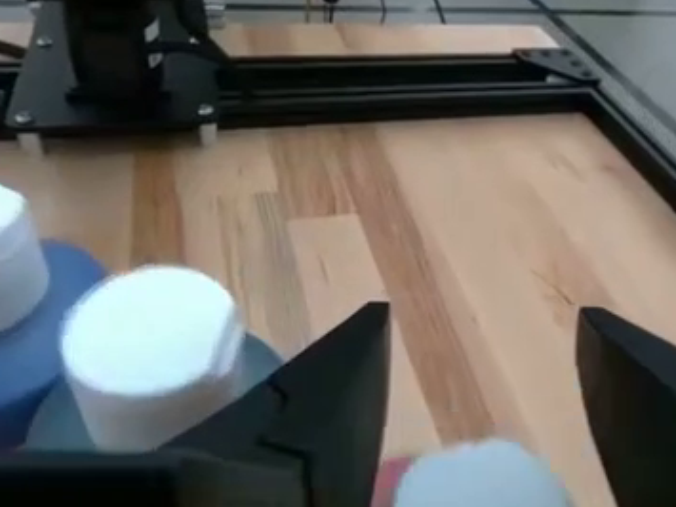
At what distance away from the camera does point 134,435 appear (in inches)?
4.30

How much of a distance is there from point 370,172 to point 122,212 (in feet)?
0.510

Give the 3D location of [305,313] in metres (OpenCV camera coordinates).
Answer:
(-0.015, 0.031, 0.330)

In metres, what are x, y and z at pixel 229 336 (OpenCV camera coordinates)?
(-0.019, 0.015, 0.115)

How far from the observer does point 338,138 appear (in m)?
0.450

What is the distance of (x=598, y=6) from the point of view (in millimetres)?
3295

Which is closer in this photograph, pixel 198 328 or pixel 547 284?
pixel 198 328

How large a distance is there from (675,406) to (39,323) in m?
0.124

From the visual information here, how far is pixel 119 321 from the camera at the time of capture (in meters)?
0.115

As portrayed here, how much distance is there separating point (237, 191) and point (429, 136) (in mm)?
154

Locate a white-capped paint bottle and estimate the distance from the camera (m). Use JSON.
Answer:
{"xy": [477, 504], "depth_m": 0.084}

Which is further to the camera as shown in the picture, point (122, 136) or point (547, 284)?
point (122, 136)

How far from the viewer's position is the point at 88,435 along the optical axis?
116 mm

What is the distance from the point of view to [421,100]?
1.558 ft

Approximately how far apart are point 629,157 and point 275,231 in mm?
285

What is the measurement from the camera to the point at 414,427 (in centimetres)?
28.3

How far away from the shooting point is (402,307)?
0.335 m

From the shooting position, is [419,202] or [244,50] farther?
[244,50]
